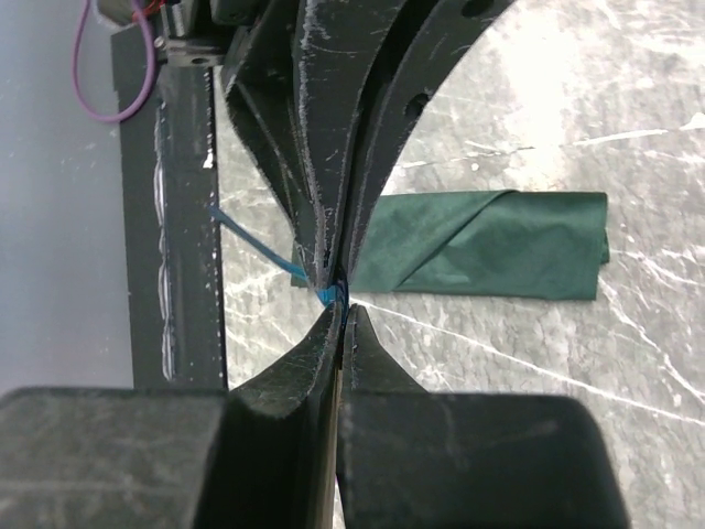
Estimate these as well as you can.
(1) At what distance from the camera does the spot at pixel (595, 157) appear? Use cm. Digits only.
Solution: 33.2
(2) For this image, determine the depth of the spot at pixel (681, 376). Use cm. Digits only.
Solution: 31.2
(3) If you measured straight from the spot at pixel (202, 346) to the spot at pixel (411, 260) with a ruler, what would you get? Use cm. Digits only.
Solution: 23.8
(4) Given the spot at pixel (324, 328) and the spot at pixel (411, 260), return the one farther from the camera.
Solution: spot at pixel (411, 260)
